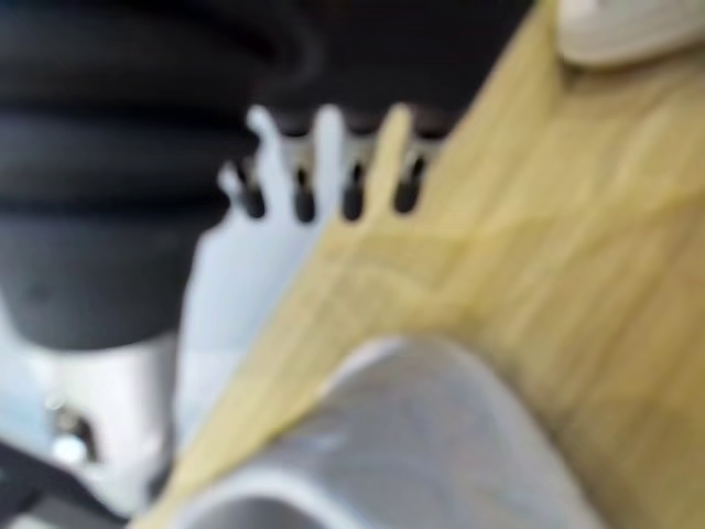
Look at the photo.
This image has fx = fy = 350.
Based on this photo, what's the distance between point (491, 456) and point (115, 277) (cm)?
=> 11 centimeters
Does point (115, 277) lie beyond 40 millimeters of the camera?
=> Yes
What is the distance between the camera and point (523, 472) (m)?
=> 0.10 meters
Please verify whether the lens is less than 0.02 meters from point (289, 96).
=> No
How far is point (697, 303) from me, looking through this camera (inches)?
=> 5 inches
